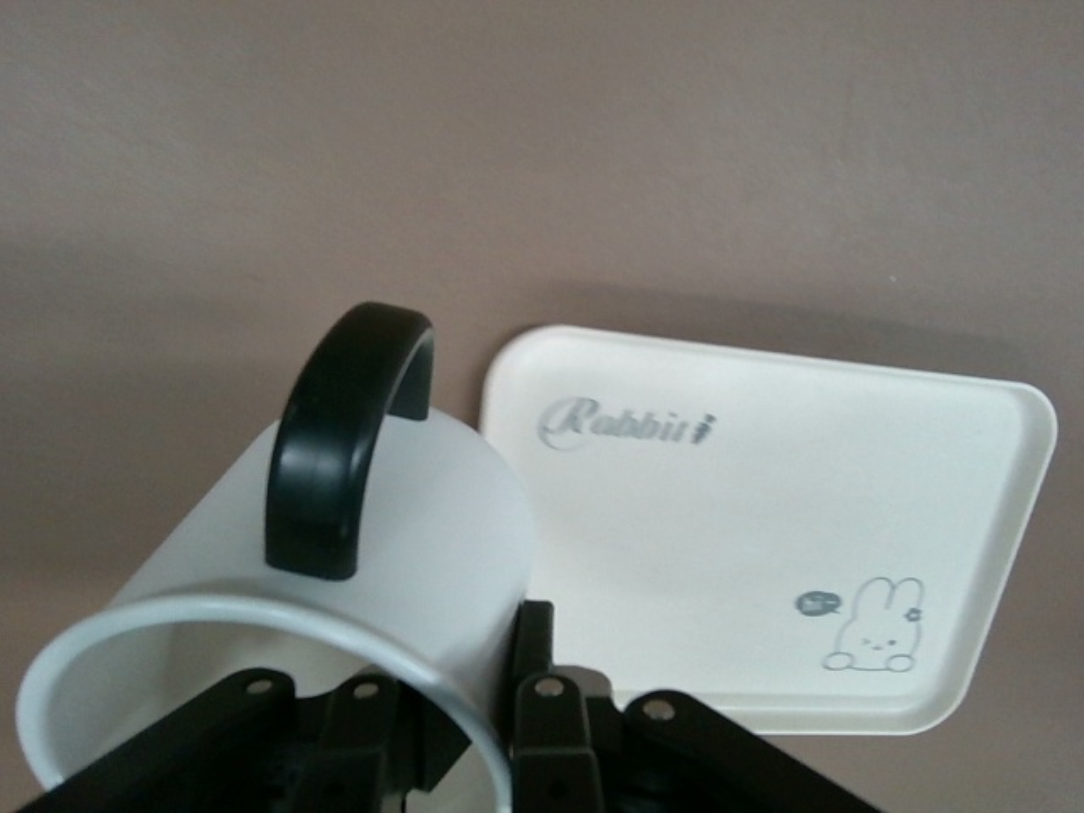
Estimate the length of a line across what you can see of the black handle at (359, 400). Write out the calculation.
True size ≈ 4.9 cm
Opposite edges: (283, 569), (402, 309)
Size in pixels = √((402 − 283)² + (569 − 309)²) = 286 px
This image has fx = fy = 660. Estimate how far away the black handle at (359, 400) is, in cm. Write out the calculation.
Depth = focal length × true size ÷ size in pixels = 660 × 4.9 ÷ 286 = 11.3 cm
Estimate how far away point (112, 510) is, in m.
0.304
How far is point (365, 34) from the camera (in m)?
0.265
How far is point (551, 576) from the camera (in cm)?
34.0
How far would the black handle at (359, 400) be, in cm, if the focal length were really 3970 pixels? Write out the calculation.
Depth = focal length × true size ÷ size in pixels = 3970 × 4.9 ÷ 286 = 68.0 cm
